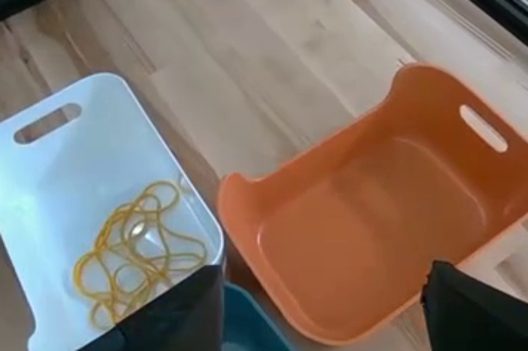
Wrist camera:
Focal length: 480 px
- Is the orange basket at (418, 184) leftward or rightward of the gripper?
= right
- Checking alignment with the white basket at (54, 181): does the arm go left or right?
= left
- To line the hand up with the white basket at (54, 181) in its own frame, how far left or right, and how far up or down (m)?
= left 0.217; down 0.076
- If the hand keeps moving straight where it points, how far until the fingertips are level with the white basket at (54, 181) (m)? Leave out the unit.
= 0.307
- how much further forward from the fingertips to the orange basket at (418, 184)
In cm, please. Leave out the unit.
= 29.2
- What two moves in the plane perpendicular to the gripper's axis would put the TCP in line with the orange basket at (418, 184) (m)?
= right 0.101; down 0.074
